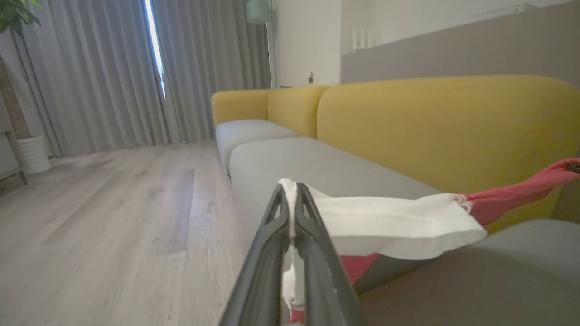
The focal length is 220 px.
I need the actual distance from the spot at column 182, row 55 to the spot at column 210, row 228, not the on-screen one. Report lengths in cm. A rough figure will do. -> About 268 centimeters.
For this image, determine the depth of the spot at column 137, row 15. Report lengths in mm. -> About 2533 millimeters.
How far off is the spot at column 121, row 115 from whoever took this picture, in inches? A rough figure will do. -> About 110 inches.
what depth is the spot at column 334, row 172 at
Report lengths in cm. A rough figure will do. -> About 79 centimeters.
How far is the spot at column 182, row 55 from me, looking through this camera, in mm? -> About 2828 millimeters.
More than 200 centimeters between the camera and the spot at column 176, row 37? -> Yes.
